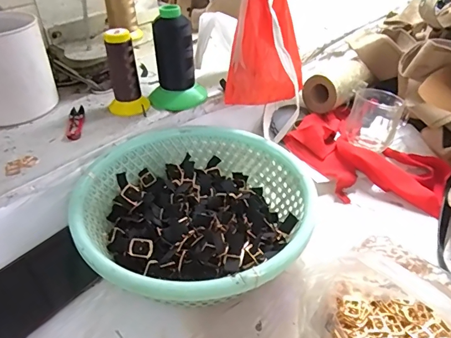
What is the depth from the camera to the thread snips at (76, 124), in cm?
57.7
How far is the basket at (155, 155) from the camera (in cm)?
49.0
